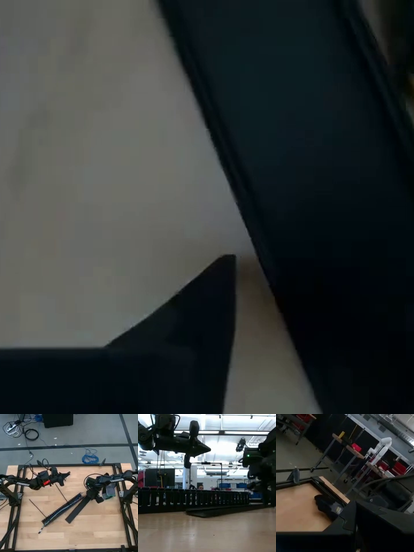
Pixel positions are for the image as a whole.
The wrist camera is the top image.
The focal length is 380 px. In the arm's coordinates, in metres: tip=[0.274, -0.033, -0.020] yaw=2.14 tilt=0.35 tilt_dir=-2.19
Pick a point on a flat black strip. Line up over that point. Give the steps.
Flat black strip: pixel (334, 230)
Where the gripper would land: (279, 272)
Error right in the picture ≈ 0.014 m
Error up in the picture ≈ 0.013 m
Picture right, in the arm's axes = (cos(yaw), sin(yaw)) = (cos(2.14), sin(2.14)) = (-0.539, 0.842)
Picture up, in the arm's axes = (-sin(yaw), cos(yaw)) = (-0.842, -0.539)
Move = error right × picture right + error up × picture up = 0.014 × (-0.539, 0.842) + 0.013 × (-0.842, -0.539) = (-0.018, 0.005) m
New position = tip + move = (0.274, -0.033) + (-0.018, 0.005) = (0.256, -0.028) m
Distance to move = √((-0.018)² + 0.005²) = 0.019 m
Lined up before moving (within 0.02 m)? 0.019 < 0.02, so yes
